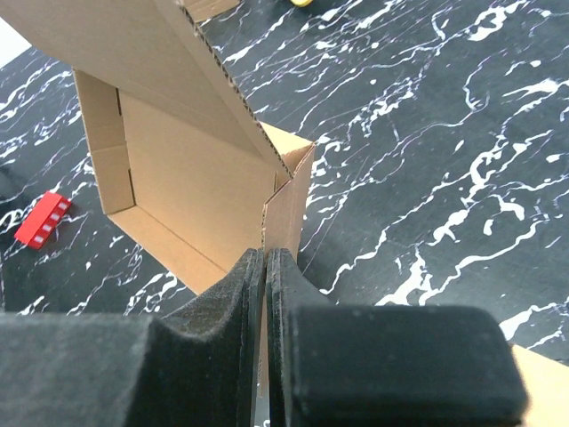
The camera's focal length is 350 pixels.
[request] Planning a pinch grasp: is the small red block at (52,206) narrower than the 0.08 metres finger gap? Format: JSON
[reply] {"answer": true}
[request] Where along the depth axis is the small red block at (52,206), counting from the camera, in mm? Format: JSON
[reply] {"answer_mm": 364}
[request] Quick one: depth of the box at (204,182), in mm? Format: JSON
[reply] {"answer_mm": 213}
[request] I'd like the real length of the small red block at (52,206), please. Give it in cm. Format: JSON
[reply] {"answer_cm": 5.9}
